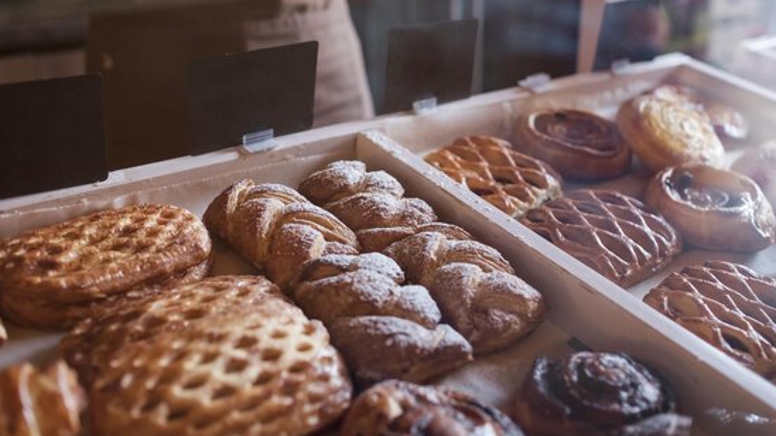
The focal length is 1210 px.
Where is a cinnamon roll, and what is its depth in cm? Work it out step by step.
Location: (714, 207)
Edge pixels: (649, 183), (775, 232)
Apparent span = sqrt((775 - 649)^2 + (232 - 183)^2) = 135 px
Physical span ≈ 9.3 cm
Depth = focal length * physical span / apparent span = 1210 * 9.3 / 135 = 83.4 cm
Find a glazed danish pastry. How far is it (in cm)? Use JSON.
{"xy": [738, 313], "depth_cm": 72.2}
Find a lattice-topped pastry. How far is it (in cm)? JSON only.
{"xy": [93, 264], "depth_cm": 68.5}
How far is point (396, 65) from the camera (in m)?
0.861
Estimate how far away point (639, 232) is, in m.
0.801
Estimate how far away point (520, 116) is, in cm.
95.2
